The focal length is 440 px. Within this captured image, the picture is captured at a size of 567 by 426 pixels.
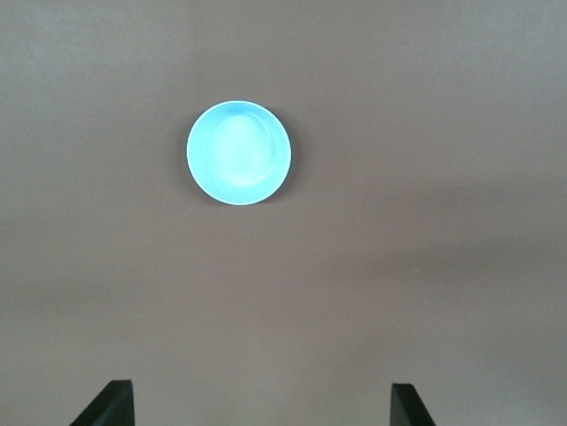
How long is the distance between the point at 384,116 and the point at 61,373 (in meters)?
0.575

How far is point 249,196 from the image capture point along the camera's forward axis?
54.5cm

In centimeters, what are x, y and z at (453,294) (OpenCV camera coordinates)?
(24.1, 11.5, 61.0)

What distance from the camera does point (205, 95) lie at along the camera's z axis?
53.6 centimetres

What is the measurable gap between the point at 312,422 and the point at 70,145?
0.522 m

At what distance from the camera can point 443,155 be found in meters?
0.560

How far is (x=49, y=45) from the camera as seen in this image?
518 mm

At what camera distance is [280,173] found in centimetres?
53.2

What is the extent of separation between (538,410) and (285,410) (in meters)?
0.402

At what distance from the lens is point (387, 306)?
2.011 ft

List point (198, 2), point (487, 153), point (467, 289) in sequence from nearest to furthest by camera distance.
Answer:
point (198, 2) → point (487, 153) → point (467, 289)

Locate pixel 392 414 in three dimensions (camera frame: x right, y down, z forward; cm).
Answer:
(3.6, 6.6, 14.0)

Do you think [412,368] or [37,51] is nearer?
[37,51]

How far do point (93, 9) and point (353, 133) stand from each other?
33.2cm

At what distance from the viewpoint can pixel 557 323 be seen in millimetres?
626

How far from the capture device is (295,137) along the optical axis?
55.0 cm

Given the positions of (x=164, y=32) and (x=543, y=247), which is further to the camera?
(x=543, y=247)

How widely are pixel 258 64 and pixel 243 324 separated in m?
0.346

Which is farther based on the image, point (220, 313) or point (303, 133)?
point (220, 313)

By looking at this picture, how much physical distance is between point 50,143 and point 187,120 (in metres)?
0.171

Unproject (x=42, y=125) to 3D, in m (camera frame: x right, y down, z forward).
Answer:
(-0.292, -0.106, 0.540)

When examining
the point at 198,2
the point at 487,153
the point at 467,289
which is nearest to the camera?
the point at 198,2

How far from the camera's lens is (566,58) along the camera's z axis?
53.2cm
